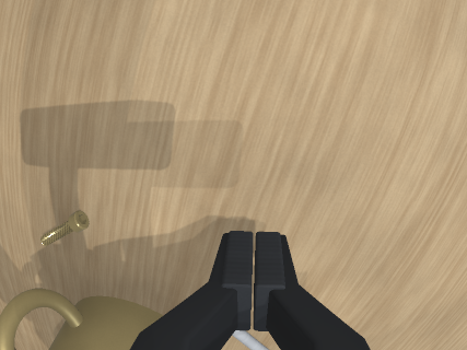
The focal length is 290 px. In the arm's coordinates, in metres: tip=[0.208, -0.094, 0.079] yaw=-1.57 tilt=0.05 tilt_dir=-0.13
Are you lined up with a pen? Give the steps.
Pen: pixel (257, 347)
Spot straight below the gripper: (254, 227)
Offset right in the picture ≈ 0.005 m
Offset up in the picture ≈ -0.083 m
Picture right, in the arm's axes = (cos(yaw), sin(yaw)) = (cos(-1.57), sin(-1.57)) = (0.001, -1.000)
Picture up, in the arm's axes = (-sin(yaw), cos(yaw)) = (1.000, 0.001)
Move = offset right · picture right + offset up · picture up = 0.005 · (0.001, -1.000) + (-0.083) · (1.000, 0.001) = (-0.083, -0.005) m
Goal = tip + move = (0.208, -0.094) + (-0.083, -0.005) = (0.125, -0.099) m
Distance to move = √((-0.083)² + (-0.005)²) = 0.083 m
Lined up (within 0.02 m)? 0.083 ≥ 0.02, so no
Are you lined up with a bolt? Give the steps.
Bolt: pixel (71, 225)
Spot straight below the gripper: (254, 227)
Offset right in the picture ≈ -0.083 m
Offset up in the picture ≈ -0.001 m
Picture right, in the arm's axes = (cos(yaw), sin(yaw)) = (cos(-1.57), sin(-1.57)) = (0.001, -1.000)
Picture up, in the arm's axes = (-sin(yaw), cos(yaw)) = (1.000, 0.001)
Move = offset right · picture right + offset up · picture up = -0.083 · (0.001, -1.000) + (-0.001) · (1.000, 0.001) = (-0.001, 0.083) m
Goal = tip + move = (0.208, -0.094) + (-0.001, 0.083) = (0.207, -0.011) m
Distance to move = √((-0.001)² + 0.083²) = 0.083 m
Lined up (within 0.02 m)? 0.083 ≥ 0.02, so no
